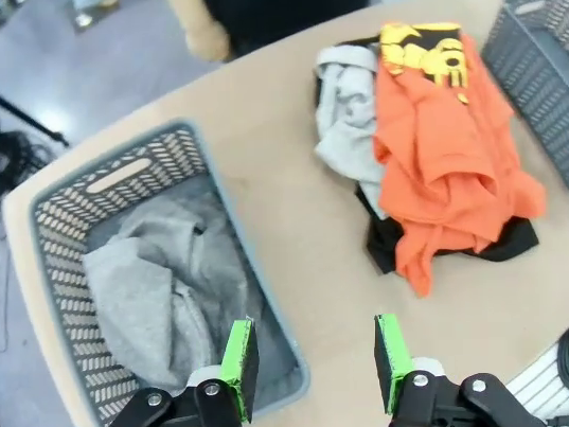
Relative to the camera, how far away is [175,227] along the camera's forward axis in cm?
40.2

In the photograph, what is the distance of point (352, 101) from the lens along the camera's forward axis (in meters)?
0.448

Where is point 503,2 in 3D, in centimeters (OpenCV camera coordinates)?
(30.1, -29.7, 41.7)

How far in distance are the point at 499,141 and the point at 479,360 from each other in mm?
279

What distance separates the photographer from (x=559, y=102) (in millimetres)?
412

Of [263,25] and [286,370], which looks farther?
[263,25]

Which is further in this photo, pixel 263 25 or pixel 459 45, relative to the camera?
pixel 263 25

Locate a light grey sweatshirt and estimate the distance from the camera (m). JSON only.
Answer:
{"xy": [347, 126], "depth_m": 0.450}

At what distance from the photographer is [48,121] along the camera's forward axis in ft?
5.209

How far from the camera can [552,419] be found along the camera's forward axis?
48.4cm

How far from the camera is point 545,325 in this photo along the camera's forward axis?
1.399 feet

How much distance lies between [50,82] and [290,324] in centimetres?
190.3

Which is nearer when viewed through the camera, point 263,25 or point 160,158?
point 160,158

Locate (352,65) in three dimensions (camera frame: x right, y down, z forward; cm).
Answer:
(8.3, -18.4, 44.9)

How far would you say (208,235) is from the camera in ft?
1.323

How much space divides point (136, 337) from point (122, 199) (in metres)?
0.184

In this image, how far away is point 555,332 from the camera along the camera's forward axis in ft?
1.386

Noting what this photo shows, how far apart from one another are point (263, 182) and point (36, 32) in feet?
7.265
